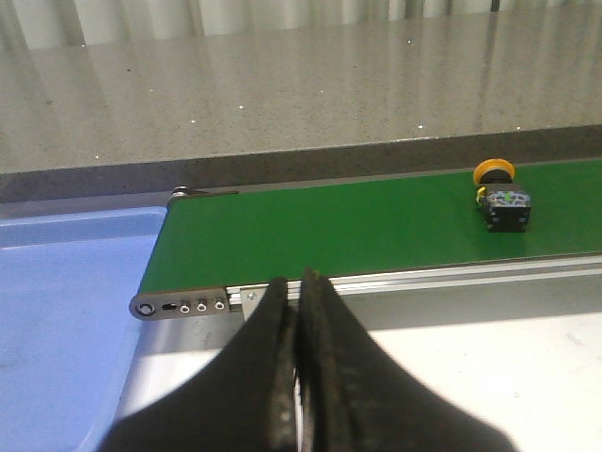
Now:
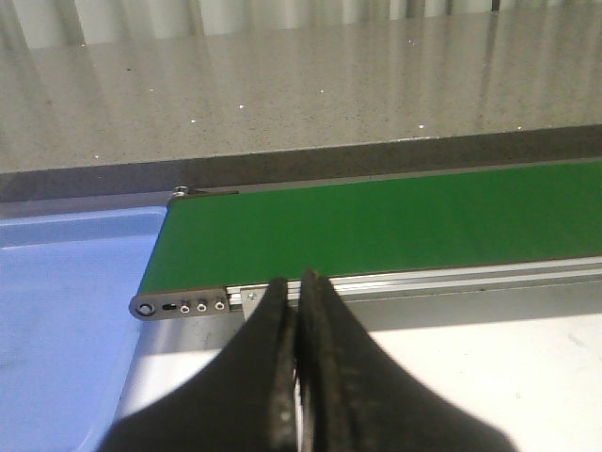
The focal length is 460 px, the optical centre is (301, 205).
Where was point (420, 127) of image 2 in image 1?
[420, 127]
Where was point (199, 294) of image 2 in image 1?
[199, 294]
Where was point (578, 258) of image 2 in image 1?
[576, 258]
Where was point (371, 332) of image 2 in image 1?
[370, 332]
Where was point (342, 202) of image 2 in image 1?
[342, 203]
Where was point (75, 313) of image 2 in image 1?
[75, 313]
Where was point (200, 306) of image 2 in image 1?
[200, 306]
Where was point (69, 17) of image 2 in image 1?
[69, 18]
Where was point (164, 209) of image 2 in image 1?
[163, 209]
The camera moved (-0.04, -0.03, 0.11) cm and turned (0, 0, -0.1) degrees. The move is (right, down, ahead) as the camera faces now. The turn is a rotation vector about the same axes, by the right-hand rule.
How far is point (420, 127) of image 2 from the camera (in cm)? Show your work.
Match in image 1: (420, 127)
Lens distortion: small
With the camera's turn undone = (420, 127) rotated by (0, 0, 0.1) degrees = (420, 127)
Shift in x = 420 − 420 = 0 px, too small to triangulate
Depth by eye ≈ 56.3 cm
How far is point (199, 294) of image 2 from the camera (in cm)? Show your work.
Match in image 1: (199, 294)
Lens distortion: small
With the camera's turn undone = (199, 294) rotated by (0, 0, 0.1) degrees = (199, 294)
Shift in x = 199 − 199 = 0 px, too small to triangulate
Depth by eye ≈ 38.2 cm
